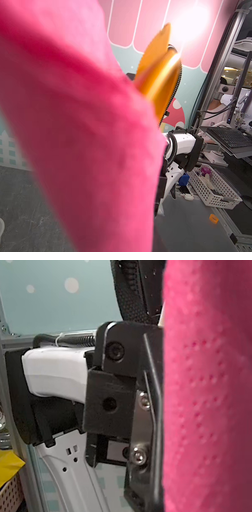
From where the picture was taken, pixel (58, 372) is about 39.6 cm away.
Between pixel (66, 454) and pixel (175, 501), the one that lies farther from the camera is pixel (66, 454).
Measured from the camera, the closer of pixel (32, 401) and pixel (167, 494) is pixel (167, 494).
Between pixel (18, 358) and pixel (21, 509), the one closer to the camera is pixel (18, 358).
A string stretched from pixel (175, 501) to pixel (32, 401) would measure 42.4 cm.
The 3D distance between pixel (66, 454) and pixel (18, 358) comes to 13.1 cm.
